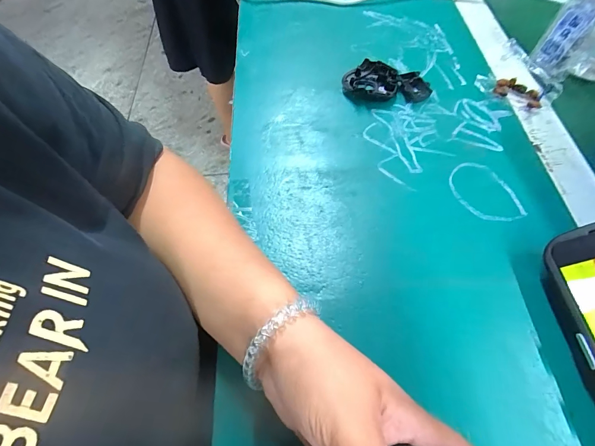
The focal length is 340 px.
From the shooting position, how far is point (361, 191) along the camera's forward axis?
31.7cm

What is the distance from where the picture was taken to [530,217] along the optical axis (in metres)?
0.291

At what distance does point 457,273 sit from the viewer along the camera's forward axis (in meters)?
0.269

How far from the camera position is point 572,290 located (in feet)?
0.770

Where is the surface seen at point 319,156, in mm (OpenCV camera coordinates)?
(23, -68, 340)

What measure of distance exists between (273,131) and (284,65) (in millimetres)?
110

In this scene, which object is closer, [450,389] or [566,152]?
[450,389]

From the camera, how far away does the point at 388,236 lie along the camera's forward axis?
0.953 feet

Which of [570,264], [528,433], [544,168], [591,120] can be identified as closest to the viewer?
[528,433]

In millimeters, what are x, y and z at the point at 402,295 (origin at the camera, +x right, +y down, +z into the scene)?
(83, 57, 264)

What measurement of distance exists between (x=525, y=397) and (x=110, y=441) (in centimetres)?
24.5

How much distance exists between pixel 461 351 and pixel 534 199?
16.1cm

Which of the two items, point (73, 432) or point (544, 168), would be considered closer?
point (73, 432)

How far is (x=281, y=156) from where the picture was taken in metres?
0.346

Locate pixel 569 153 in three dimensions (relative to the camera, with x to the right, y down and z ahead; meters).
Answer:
(0.262, -0.067, 0.324)

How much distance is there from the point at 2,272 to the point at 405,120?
0.350m

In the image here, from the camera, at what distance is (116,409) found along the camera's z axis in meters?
0.150

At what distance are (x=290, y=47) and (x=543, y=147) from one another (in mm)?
315

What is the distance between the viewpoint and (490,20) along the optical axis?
45.9 cm

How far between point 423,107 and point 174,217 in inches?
11.24

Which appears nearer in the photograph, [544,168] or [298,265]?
[298,265]

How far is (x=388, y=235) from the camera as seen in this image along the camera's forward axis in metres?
0.291

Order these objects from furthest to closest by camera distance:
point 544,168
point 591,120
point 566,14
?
point 591,120 → point 566,14 → point 544,168
